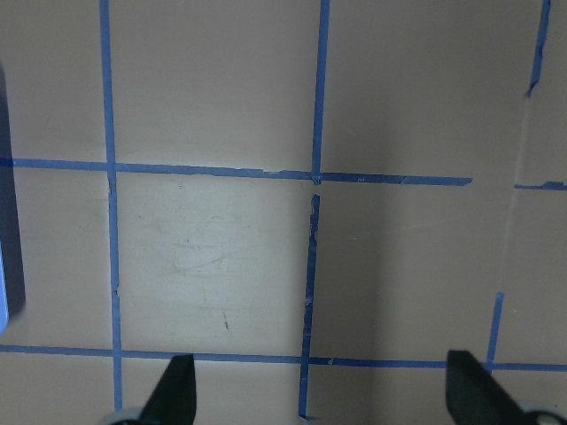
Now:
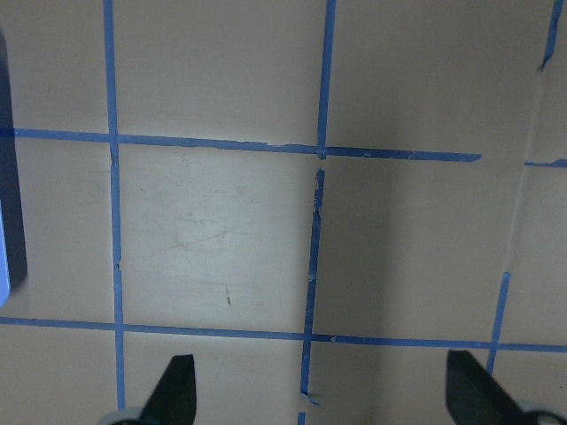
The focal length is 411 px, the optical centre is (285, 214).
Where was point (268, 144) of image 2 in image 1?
[264, 171]
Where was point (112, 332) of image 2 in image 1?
[111, 358]
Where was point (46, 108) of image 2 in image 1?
[45, 138]
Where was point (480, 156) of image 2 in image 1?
[471, 180]
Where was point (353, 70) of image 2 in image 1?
[345, 98]
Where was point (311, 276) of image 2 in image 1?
[308, 300]
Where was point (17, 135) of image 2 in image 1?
[15, 165]
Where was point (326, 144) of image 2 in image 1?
[321, 170]
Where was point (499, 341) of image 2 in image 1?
[494, 361]
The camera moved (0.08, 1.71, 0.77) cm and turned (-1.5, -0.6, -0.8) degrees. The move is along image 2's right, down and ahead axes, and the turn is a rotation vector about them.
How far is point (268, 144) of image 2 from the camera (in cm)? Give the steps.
Same point in image 1: (264, 171)
Lens distortion: small
Corrected for the turn = (264, 171) rotated by (1.5, 0.6, 0.8) degrees = (269, 160)
Parallax in y = 160 − 144 = 16 px
Pixels from centre = 160 − 214 = -54 px
Depth = (focal length × move down − pixels from centre × move ahead) / parallax = (411 × 1.71 − (-54) × 0.77) / 16 = (702.81 − (-41.58)) / 16 = 744.39 / 16 = 46.5 cm
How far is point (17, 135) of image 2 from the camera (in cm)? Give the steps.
Same point in image 1: (15, 165)
Lens distortion: small
Corrected for the turn = (15, 165) rotated by (1.5, 0.6, 0.8) degrees = (21, 151)
Parallax in y = 151 − 135 = 16 px
Pixels from centre = 151 − 214 = -63 px
Depth = (focal length × move down − pixels from centre × move ahead) / parallax = (411 × 1.71 − (-63) × 0.77) / 16 = (702.81 − (-48.51)) / 16 = 751.32 / 16 = 47.0 cm
